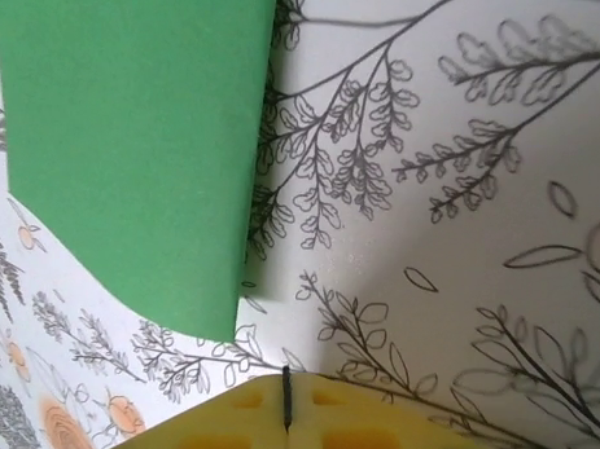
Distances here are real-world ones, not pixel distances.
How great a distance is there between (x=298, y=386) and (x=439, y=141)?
1.78 inches

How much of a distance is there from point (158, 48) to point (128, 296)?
62mm

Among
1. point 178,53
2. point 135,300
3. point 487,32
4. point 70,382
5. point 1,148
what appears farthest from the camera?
point 70,382

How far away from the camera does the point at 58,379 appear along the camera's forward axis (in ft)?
0.59

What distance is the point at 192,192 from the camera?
0.304ft

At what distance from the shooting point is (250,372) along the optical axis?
0.11 meters

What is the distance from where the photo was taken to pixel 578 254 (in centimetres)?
6.4

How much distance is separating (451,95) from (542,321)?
0.108 ft

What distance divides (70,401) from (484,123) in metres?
0.17

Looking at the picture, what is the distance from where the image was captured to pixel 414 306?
0.08 meters

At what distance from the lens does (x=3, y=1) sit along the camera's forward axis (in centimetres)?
11.7

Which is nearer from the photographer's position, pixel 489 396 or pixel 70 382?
pixel 489 396

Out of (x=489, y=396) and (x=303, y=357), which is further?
(x=303, y=357)

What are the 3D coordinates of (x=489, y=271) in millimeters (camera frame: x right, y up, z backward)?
(26, -6, -72)

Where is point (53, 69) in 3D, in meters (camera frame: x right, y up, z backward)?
(-0.054, 0.034, -0.107)

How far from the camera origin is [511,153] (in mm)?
65

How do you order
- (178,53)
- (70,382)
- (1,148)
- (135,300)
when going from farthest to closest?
(70,382) > (1,148) > (135,300) > (178,53)

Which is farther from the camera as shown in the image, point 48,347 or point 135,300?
point 48,347

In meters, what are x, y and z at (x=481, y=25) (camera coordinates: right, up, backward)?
(0.022, 0.024, -0.062)

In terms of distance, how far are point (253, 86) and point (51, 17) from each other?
0.05 meters

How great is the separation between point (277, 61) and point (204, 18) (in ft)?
0.04

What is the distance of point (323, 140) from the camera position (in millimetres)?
81

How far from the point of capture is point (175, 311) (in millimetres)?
111
